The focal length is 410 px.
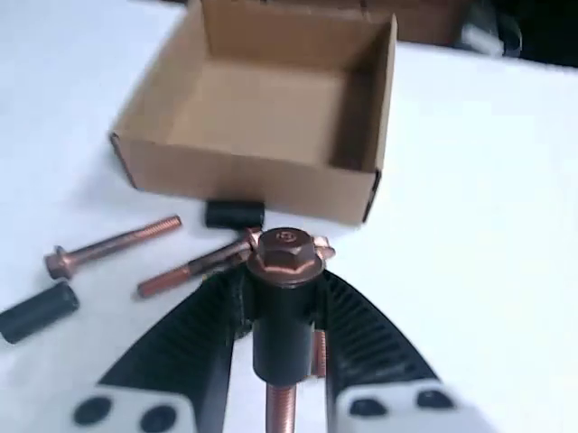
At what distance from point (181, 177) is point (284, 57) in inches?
5.95

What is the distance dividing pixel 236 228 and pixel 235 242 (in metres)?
0.015

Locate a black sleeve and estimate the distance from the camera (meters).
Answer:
[284, 329], 0.120 meters

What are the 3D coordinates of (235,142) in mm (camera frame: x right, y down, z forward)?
(-44, -53, 290)

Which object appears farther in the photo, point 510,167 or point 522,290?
point 510,167

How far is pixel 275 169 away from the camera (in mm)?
222

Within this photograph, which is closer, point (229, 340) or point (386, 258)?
point (229, 340)

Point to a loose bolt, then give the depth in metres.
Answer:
(191, 267), 0.227 metres

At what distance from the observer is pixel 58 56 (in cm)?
34.8

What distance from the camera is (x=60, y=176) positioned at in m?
0.272

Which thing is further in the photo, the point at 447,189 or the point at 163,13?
the point at 163,13

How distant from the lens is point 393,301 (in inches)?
8.92

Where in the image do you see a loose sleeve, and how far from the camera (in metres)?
(236, 214), 0.241 metres

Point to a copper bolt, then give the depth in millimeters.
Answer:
[286, 253], 113 millimeters

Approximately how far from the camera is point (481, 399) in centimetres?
19.9

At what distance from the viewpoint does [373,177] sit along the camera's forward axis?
214 millimetres

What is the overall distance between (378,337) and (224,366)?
3.7 cm

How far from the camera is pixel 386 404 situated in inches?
2.98

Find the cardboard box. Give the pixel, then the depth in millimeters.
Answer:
(245, 176), 234 millimeters

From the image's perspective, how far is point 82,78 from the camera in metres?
0.332

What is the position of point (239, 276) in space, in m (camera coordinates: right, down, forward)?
(-0.017, 0.018, 0.123)

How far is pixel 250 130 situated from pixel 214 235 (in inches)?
3.61
